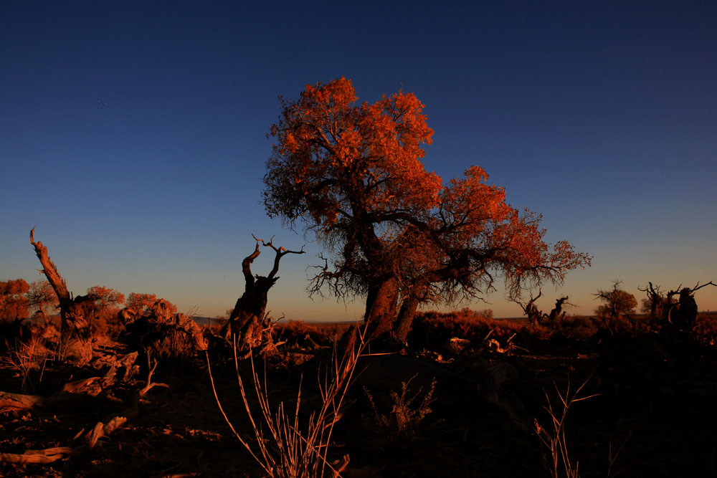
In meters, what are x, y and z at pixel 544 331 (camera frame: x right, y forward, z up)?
(7.40, 16.67, -3.68)

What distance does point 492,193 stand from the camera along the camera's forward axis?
51.9 ft

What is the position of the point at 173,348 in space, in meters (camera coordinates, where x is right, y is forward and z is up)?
(-3.71, 8.38, -2.19)

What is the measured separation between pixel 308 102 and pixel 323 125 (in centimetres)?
111

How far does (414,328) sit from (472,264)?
12.2ft

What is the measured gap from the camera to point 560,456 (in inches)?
173

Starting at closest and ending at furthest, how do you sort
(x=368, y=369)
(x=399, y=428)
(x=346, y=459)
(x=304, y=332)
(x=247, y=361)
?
1. (x=346, y=459)
2. (x=399, y=428)
3. (x=368, y=369)
4. (x=247, y=361)
5. (x=304, y=332)

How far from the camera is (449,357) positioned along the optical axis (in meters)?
11.8

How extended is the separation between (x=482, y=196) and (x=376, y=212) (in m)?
4.02

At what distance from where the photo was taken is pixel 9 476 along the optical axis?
12.7 feet

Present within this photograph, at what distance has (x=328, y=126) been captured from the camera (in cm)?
1686

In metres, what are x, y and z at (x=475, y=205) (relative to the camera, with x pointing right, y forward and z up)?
(4.45, 15.90, 1.28)

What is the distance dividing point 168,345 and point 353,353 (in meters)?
7.01

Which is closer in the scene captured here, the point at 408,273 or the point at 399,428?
the point at 399,428

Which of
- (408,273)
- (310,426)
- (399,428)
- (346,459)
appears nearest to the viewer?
(310,426)

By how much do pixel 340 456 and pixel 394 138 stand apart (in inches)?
526

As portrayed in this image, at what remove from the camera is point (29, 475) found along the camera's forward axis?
12.9 feet

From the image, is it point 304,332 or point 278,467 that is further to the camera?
point 304,332

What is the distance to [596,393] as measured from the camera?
609cm

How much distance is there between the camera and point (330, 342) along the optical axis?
14586 millimetres

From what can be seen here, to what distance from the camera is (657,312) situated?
19609 mm

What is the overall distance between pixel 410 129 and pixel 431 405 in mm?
12935
